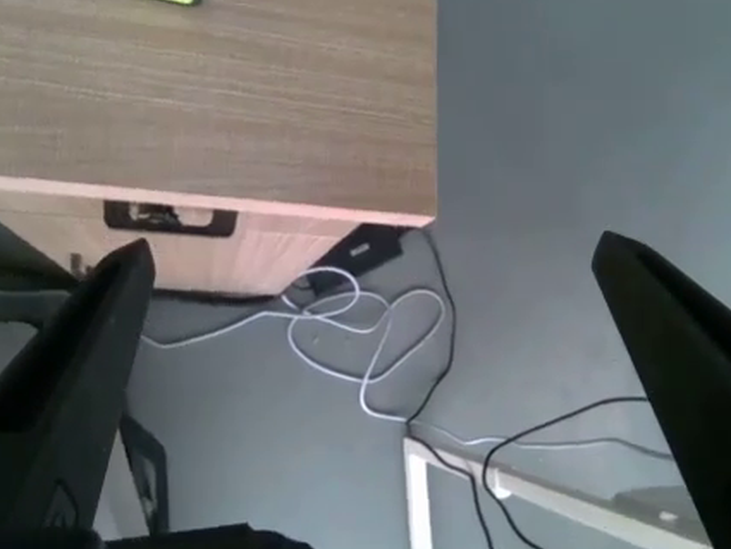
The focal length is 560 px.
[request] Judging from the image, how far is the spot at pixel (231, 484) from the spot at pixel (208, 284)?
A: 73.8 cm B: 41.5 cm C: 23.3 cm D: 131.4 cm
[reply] B
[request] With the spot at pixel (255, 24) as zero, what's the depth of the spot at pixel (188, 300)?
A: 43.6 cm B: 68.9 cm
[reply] B
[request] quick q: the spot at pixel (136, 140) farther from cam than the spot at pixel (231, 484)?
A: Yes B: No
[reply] B
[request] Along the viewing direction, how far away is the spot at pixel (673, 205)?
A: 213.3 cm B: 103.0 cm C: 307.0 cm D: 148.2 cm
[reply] D
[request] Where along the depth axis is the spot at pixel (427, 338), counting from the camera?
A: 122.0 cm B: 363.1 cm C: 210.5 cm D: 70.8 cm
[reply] A
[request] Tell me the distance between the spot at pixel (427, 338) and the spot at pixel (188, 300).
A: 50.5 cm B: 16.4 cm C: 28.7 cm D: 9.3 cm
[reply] A
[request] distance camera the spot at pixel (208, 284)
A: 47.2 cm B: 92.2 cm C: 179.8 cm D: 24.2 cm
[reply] B
